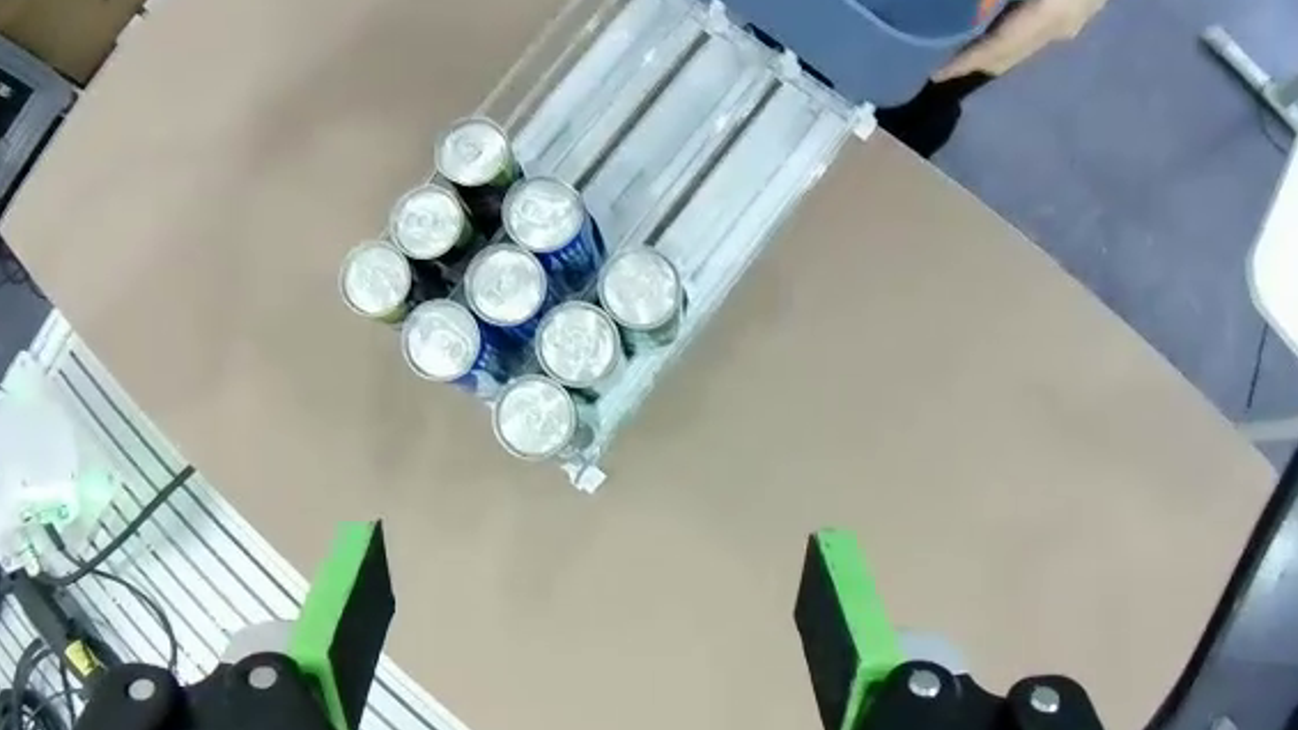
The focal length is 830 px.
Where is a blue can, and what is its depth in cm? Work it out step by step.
Location: (547, 219)
Edges: (533, 253), (582, 205)
Apparent size = sqrt((582 - 533)**2 + (253 - 205)**2) = 69 px
Actual size ~ 4.4 cm
Depth = focal length * actual size / apparent size = 830 * 4.4 / 69 = 52.9 cm
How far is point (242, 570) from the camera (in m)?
0.803
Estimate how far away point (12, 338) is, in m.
1.774
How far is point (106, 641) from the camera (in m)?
0.814
